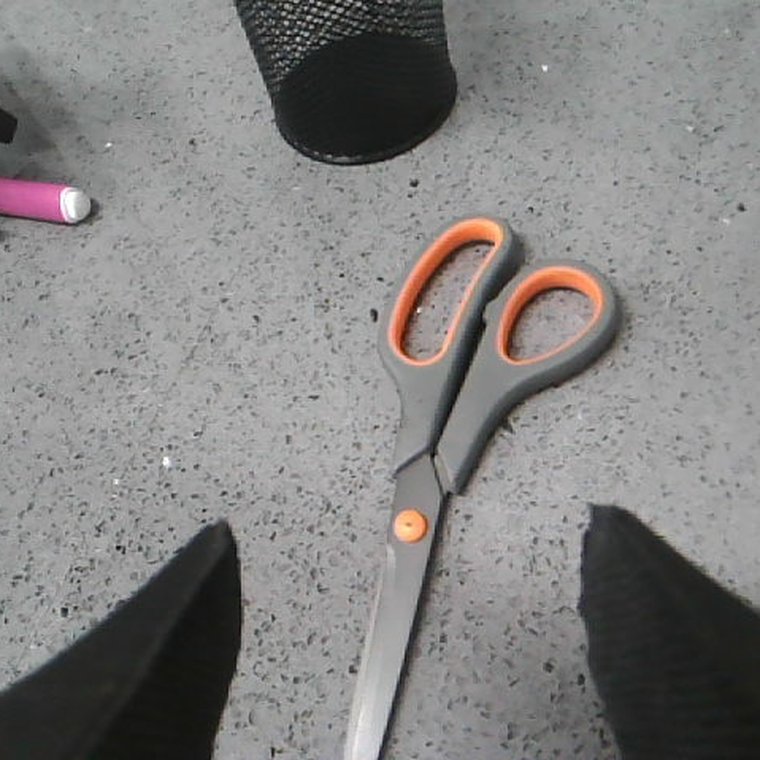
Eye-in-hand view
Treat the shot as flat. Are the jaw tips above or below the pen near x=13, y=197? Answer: below
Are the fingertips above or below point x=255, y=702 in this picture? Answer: above
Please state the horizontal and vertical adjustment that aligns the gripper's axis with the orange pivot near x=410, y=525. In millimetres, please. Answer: left: 1mm / down: 58mm
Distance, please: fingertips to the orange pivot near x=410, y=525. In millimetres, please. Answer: approximately 119mm
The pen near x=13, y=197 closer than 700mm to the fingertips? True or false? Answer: true
